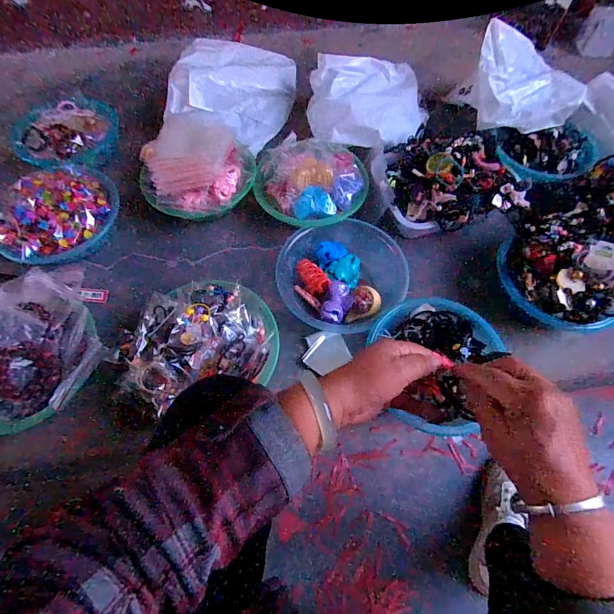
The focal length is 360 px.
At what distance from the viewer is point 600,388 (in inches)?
31.71

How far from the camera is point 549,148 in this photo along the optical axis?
0.82m

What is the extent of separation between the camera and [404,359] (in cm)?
32.6

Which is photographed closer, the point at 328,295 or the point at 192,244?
the point at 328,295

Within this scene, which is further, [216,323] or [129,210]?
[129,210]

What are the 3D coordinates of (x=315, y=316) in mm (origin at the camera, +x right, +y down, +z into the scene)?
(16, 17, 680)

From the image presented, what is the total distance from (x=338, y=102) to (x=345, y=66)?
0.11 m

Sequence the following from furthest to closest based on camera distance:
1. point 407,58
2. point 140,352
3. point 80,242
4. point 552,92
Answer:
point 407,58, point 552,92, point 80,242, point 140,352

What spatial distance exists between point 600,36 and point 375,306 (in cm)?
128.5

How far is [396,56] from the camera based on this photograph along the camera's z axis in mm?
1092

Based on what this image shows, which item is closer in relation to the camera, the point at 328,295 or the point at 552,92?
the point at 328,295

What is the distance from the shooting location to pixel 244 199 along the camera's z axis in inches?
29.45

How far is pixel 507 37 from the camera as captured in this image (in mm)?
804

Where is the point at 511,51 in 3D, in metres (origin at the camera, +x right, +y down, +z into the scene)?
(0.464, -0.580, 0.808)

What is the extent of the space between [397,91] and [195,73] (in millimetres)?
478

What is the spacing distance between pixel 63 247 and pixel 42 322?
185 mm

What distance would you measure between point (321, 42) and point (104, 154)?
2.812ft

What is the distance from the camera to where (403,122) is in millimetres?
842

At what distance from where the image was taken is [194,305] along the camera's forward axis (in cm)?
57.4

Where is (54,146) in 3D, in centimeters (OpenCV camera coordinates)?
(-55.9, -35.4, 78.6)

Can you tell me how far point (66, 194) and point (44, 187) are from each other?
44 millimetres

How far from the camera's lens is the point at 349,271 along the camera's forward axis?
70.4 centimetres

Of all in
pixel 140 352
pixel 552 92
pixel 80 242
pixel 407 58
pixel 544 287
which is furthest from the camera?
pixel 407 58
